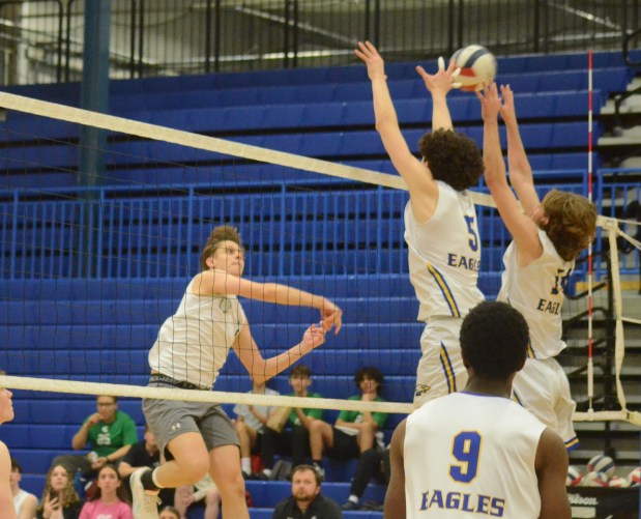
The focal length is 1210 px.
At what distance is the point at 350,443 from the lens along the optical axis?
1218 centimetres

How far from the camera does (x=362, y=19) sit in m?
20.3

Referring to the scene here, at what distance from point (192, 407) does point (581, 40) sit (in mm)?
13578

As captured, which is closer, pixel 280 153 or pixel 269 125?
pixel 280 153

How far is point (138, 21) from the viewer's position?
21438mm

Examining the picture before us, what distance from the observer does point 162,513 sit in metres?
10.8

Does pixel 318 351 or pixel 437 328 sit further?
pixel 318 351

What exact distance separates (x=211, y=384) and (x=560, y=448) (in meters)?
3.52

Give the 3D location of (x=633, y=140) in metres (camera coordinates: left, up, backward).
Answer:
(-3.87, 1.47, -14.91)

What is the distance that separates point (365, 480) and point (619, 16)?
423 inches

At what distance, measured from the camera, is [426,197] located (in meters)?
6.34

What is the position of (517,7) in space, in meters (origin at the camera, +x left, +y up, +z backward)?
(-3.16, 4.04, -19.38)

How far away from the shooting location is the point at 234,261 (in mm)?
7156

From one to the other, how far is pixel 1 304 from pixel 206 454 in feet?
29.6

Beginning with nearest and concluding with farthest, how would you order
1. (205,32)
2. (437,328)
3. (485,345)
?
(485,345)
(437,328)
(205,32)

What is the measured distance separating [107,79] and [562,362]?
783 centimetres

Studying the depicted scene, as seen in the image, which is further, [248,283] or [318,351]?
[318,351]

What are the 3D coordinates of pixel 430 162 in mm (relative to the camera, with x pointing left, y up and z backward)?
(-592, 525, -6500)

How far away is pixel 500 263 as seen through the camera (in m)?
13.7

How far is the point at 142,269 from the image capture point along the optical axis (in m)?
15.6

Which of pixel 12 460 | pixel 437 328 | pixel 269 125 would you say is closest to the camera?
pixel 437 328

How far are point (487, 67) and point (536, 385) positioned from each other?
83.5 inches

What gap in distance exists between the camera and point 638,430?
11.7m
